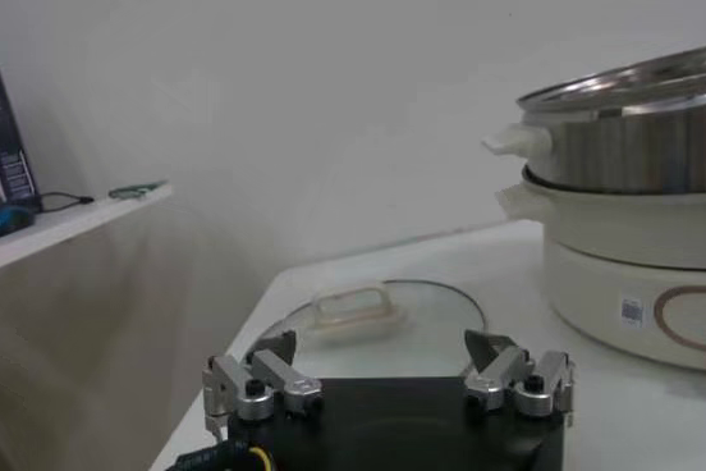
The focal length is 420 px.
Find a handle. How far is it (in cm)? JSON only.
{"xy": [331, 318], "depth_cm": 47.0}
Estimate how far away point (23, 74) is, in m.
0.732
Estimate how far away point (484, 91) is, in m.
0.673
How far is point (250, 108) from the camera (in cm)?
71.5
